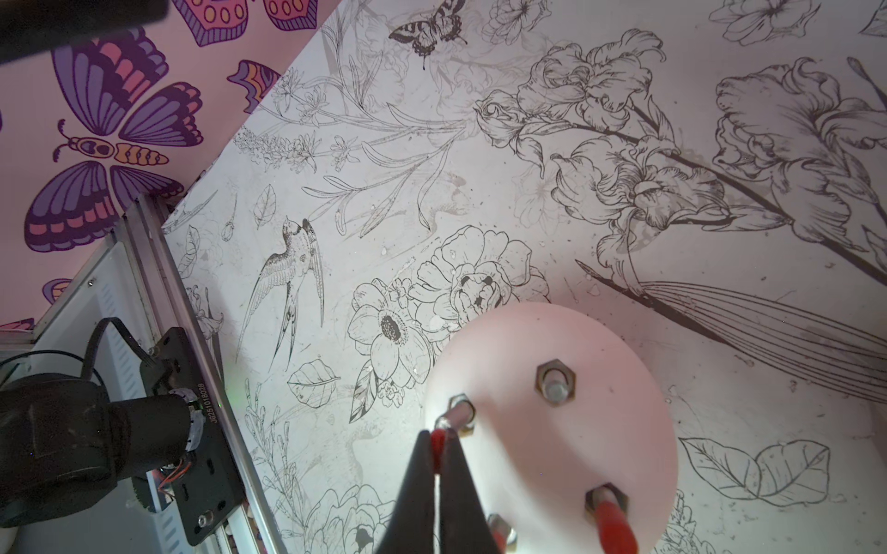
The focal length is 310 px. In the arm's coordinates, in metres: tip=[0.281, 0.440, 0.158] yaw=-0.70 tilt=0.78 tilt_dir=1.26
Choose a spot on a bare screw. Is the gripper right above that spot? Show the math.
Bare screw: at (459, 413)
Where the gripper would land: (462, 429)
Gap right in the image: about 0.000 m
Gap up in the image: about 0.006 m
Image right, in the arm's axes = (cos(yaw), sin(yaw)) = (cos(-0.70), sin(-0.70)) = (0.765, -0.644)
Image up, in the arm's axes = (-sin(yaw), cos(yaw)) = (0.644, 0.765)
Move = gap right * image right + gap up * image up = 0.000 * (0.765, -0.644) + 0.006 * (0.644, 0.765) = (0.004, 0.005) m
Target = tip + move = (0.281, 0.440) + (0.004, 0.005) = (0.285, 0.445) m
Length of the move = sqrt(0.004^2 + 0.005^2) = 0.006 m
Lined up (within 0.02 m)? 0.006 < 0.02, so yes
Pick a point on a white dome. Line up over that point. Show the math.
White dome: at (599, 431)
Where the gripper would land: (462, 429)
Gap right in the image: about 0.049 m
Gap up in the image: about 0.003 m
Image right, in the arm's axes = (cos(yaw), sin(yaw)) = (cos(-0.70), sin(-0.70)) = (0.765, -0.644)
Image up, in the arm's axes = (-sin(yaw), cos(yaw)) = (0.644, 0.765)
Move = gap right * image right + gap up * image up = 0.049 * (0.765, -0.644) + 0.003 * (0.644, 0.765) = (0.039, -0.029) m
Target = tip + move = (0.281, 0.440) + (0.039, -0.029) = (0.320, 0.411) m
Length of the move = sqrt(0.039^2 + (-0.029)^2) = 0.049 m
Lined up already (within 0.02 m)? 0.049 >= 0.02, so no
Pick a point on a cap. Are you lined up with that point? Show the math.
Cap: at (615, 525)
Where the gripper would land: (462, 429)
Gap right in the image: about 0.049 m
Gap up in the image: about -0.019 m
Image right, in the arm's axes = (cos(yaw), sin(yaw)) = (cos(-0.70), sin(-0.70)) = (0.765, -0.644)
Image up, in the arm's axes = (-sin(yaw), cos(yaw)) = (0.644, 0.765)
Move = gap right * image right + gap up * image up = 0.049 * (0.765, -0.644) + (-0.019) * (0.644, 0.765) = (0.025, -0.046) m
Target = tip + move = (0.281, 0.440) + (0.025, -0.046) = (0.306, 0.394) m
Length of the move = sqrt(0.025^2 + (-0.046)^2) = 0.052 m
Lined up (within 0.02 m)? 0.052 >= 0.02, so no
